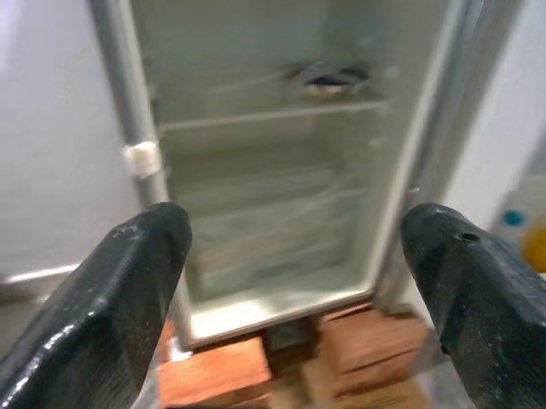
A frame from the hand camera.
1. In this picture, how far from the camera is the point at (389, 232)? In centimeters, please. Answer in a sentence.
The point at (389, 232) lies at roughly 65.0cm from the camera.
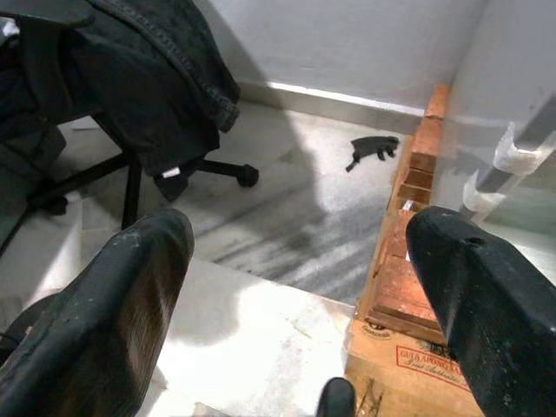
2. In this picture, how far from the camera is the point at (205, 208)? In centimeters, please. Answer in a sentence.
The point at (205, 208) lies at roughly 89.5cm from the camera.
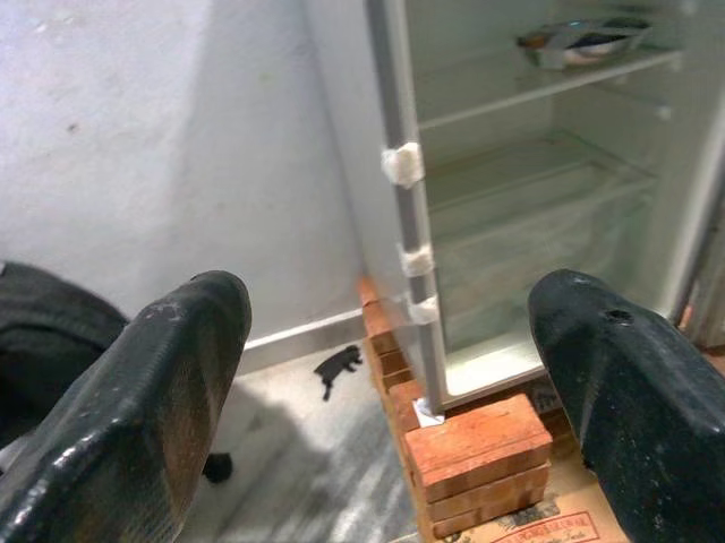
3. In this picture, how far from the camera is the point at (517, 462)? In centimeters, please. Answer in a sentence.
The point at (517, 462) lies at roughly 67.0cm from the camera.
